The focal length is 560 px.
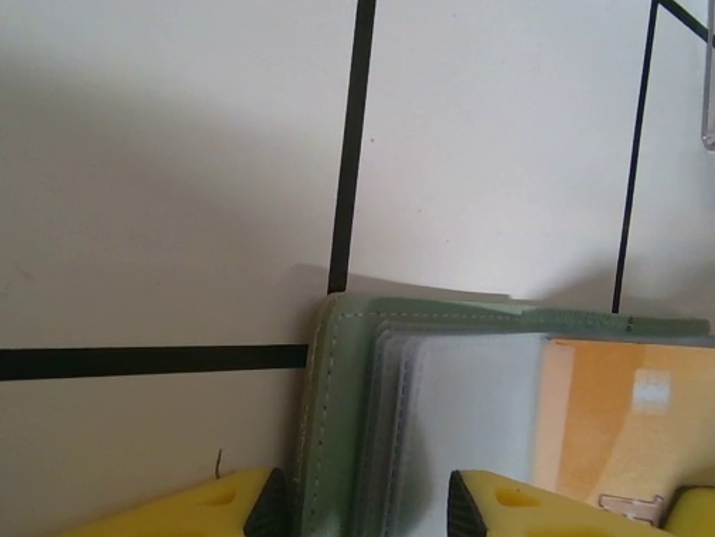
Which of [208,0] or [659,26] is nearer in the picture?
[208,0]

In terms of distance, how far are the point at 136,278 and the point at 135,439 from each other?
0.023 m

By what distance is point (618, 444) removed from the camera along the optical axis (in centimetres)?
12.6

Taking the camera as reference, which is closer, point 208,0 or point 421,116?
point 208,0

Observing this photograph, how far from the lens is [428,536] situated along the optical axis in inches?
4.12

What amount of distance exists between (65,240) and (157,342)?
0.019 meters

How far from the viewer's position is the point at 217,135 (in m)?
0.083

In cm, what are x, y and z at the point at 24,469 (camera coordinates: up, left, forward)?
(-2.6, 4.3, 7.0)

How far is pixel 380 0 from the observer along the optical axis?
0.326 feet

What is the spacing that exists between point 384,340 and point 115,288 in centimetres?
4.4

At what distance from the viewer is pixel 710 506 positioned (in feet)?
0.394

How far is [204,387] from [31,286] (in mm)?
28

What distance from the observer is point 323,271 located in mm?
96

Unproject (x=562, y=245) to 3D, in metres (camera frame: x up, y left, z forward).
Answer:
(0.006, -0.052, 0.141)

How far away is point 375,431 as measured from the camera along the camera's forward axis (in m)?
0.094

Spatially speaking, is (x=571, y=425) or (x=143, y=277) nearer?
(x=143, y=277)

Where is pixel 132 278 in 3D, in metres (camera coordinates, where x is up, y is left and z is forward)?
(-0.001, 0.031, 0.077)

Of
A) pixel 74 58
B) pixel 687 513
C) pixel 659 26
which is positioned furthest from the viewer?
pixel 659 26

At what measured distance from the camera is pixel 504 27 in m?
0.120

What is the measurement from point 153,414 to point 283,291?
27 millimetres

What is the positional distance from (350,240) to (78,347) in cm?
4.7

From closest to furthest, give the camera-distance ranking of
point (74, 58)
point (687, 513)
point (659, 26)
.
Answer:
point (74, 58), point (687, 513), point (659, 26)

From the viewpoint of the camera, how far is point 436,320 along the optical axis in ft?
0.364
